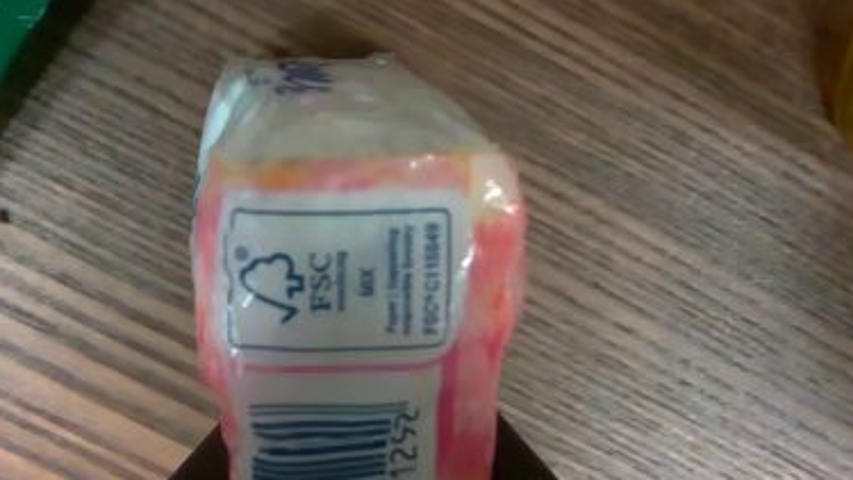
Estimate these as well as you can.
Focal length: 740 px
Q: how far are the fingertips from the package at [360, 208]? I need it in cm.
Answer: roughly 4.9 cm
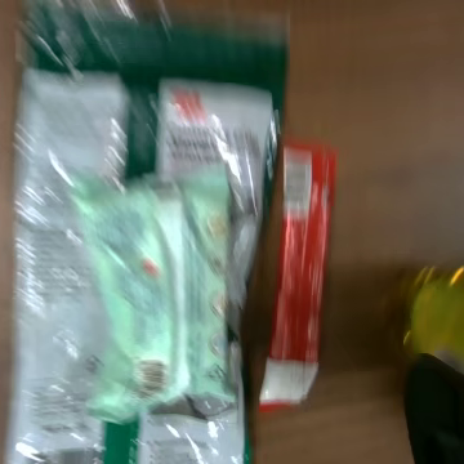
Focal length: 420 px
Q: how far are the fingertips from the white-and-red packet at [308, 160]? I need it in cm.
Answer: roughly 16.9 cm
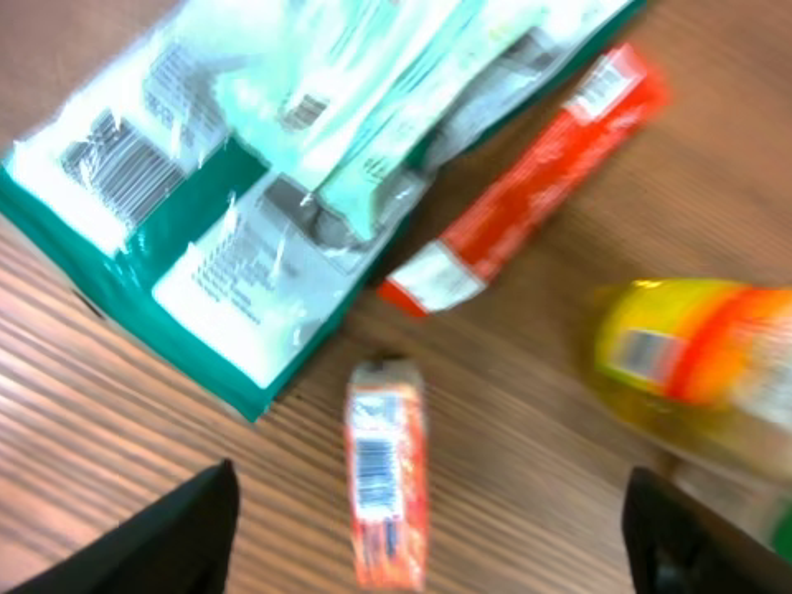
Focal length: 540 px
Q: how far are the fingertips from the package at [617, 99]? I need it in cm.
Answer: roughly 20.0 cm
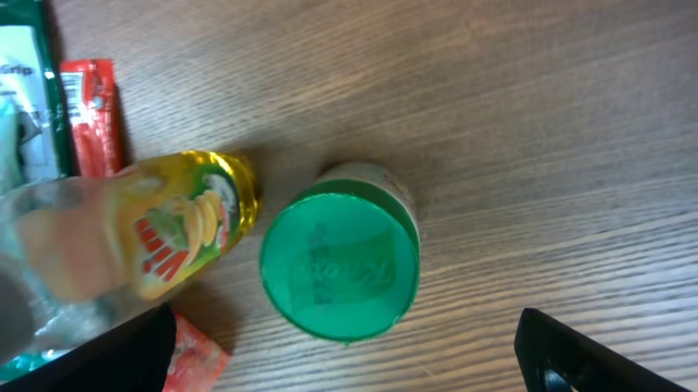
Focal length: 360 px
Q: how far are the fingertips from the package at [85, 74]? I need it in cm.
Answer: roughly 23.6 cm
